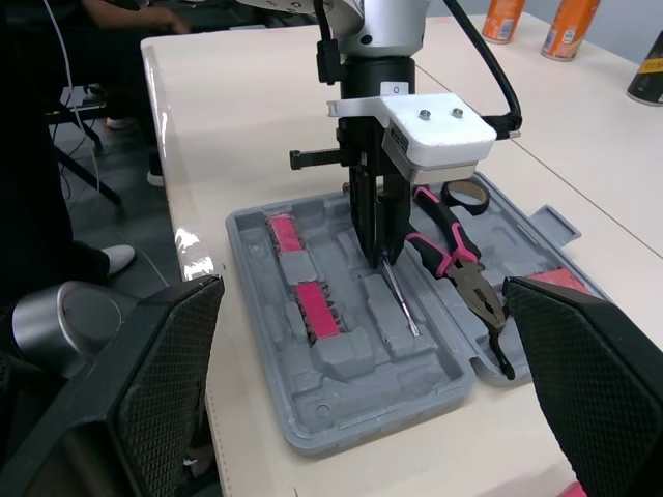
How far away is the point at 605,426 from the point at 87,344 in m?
0.35

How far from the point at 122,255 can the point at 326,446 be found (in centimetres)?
109.1

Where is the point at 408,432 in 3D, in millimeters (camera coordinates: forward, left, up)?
(239, -45, -108)

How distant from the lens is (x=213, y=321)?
98mm

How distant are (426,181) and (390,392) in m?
0.13

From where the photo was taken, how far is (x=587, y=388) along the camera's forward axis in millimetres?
71

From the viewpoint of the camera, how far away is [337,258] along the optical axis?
1.056ft

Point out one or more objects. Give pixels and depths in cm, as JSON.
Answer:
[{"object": "tape roll", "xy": [463, 193], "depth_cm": 37.5}]

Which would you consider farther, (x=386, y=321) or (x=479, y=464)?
(x=386, y=321)

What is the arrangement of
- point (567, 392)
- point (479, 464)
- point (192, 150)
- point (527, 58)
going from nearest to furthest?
1. point (567, 392)
2. point (479, 464)
3. point (192, 150)
4. point (527, 58)

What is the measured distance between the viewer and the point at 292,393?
0.25 meters

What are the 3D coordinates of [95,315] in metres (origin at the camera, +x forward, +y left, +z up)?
(0.335, 0.195, -0.055)

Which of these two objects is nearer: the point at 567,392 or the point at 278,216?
the point at 567,392

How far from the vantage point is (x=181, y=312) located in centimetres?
7.6

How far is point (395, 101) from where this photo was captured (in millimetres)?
214

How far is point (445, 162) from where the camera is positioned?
194mm

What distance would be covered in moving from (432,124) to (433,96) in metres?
0.03

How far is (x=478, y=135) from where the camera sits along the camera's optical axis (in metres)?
0.19
